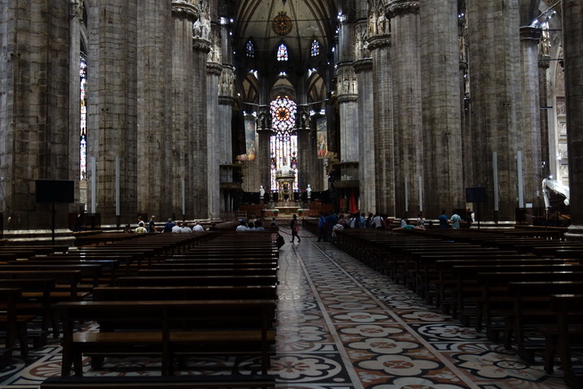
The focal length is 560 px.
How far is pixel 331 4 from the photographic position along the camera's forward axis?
59049 mm

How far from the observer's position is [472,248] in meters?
9.60

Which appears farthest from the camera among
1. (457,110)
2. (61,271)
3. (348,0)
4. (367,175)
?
(348,0)

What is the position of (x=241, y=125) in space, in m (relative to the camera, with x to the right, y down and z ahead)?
(-5.53, -7.59, 61.47)

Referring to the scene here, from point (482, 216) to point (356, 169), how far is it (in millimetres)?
30753

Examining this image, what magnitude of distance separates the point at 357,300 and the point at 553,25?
4232 cm

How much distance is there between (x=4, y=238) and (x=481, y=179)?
1433 centimetres

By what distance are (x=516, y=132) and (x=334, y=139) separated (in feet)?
132

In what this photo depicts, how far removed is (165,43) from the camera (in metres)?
22.8

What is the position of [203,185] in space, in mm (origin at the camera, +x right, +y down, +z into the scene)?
(-5290, -567, 33745)

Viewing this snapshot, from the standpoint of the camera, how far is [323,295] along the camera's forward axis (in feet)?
32.8

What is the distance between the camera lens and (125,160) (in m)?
17.5

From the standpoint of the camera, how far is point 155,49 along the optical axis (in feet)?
73.4

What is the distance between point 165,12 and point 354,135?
30.7m

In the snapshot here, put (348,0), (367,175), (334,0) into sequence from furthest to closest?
(334,0), (348,0), (367,175)

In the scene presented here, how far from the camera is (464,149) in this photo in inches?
1409

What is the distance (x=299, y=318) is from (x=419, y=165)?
20.0 metres

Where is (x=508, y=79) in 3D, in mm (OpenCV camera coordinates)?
(7012, -3712, 18430)

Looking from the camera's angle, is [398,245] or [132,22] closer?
[398,245]

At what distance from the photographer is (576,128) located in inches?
477

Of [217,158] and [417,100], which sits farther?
[217,158]

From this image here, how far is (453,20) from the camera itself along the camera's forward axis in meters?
22.4

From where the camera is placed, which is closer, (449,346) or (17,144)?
(449,346)
